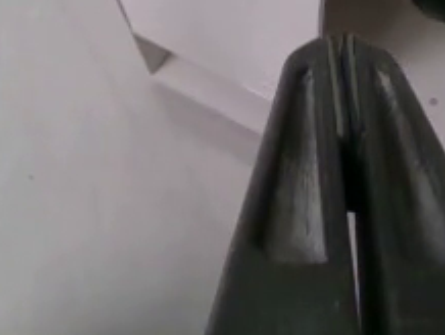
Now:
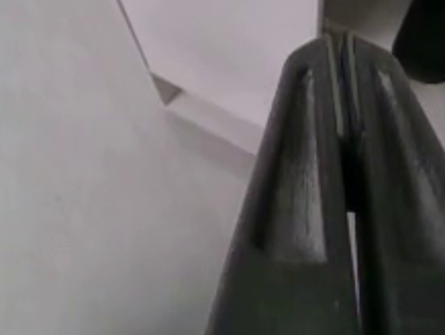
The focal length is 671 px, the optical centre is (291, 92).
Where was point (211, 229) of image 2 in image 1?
[203, 210]
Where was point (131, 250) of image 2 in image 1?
[113, 233]
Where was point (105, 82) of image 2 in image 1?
[85, 49]
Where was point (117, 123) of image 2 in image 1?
[98, 93]
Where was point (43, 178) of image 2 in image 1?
[15, 154]
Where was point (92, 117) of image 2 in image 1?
[71, 87]
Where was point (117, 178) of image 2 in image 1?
[98, 154]
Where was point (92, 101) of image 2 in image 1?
[71, 69]
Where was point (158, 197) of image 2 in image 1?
[143, 174]
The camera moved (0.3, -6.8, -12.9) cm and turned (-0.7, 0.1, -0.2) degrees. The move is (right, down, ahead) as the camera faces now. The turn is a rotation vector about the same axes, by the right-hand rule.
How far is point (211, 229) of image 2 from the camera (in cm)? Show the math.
Same point in image 1: (203, 210)
Lens distortion: small
Without the rotation = (203, 210) rotated by (0.7, -0.1, 0.2) degrees = (202, 201)
Shift in y = 201 - 229 = -28 px
Pixels from centre = 201 - 92 = 109 px
Depth = (focal length * move down - pixels from centre * move ahead) / shift = (671 * (-6.8) - 109 * (-12.9)) / (-28) = (-4562.8 - (-1406.1)) / (-28) = -3156.7 / (-28) = 112.7 cm
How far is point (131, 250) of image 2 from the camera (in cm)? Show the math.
Same point in image 1: (113, 233)
Lens distortion: small
Without the rotation = (113, 233) rotated by (0.7, -0.1, 0.2) degrees = (112, 224)
Shift in y = 224 - 250 = -26 px
Pixels from centre = 224 - 92 = 132 px
Depth = (focal length * move down - pixels from centre * move ahead) / shift = (671 * (-6.8) - 132 * (-12.9)) / (-26) = (-4562.8 - (-1702.8)) / (-26) = -2860 / (-26) = 110.0 cm
